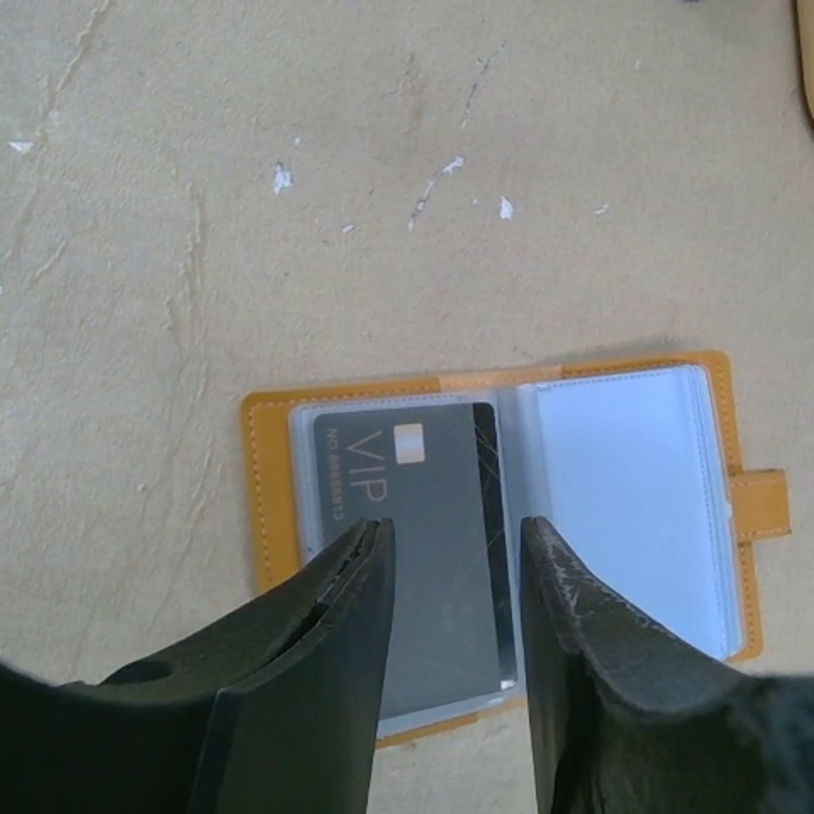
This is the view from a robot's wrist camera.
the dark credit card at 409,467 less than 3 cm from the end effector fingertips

No.

